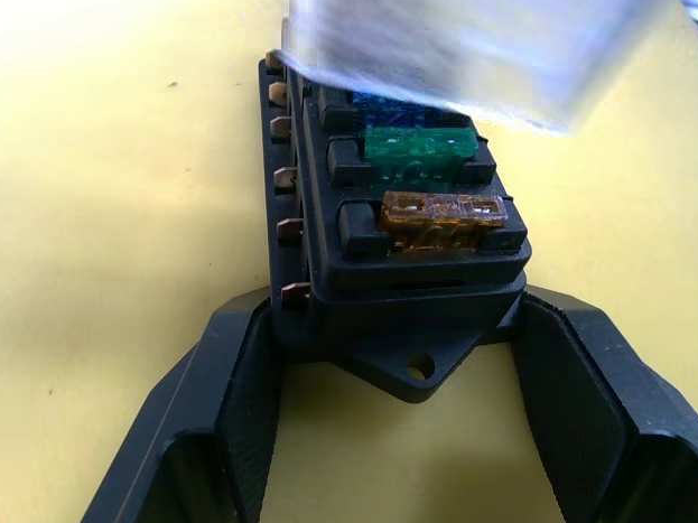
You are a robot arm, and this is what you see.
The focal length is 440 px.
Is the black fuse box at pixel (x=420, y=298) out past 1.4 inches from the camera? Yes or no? yes
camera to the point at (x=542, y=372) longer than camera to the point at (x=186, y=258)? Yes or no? no
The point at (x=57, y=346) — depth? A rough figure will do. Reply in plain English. 4 inches from the camera.
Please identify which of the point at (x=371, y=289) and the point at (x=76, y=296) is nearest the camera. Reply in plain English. The point at (x=371, y=289) is the nearer one.
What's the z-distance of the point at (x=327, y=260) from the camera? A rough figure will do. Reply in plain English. Roughly 3 inches.
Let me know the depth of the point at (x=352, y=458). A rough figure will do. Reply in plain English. That's 3 inches.
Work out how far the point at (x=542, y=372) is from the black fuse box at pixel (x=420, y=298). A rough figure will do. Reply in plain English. Somewhere around 1 inch.
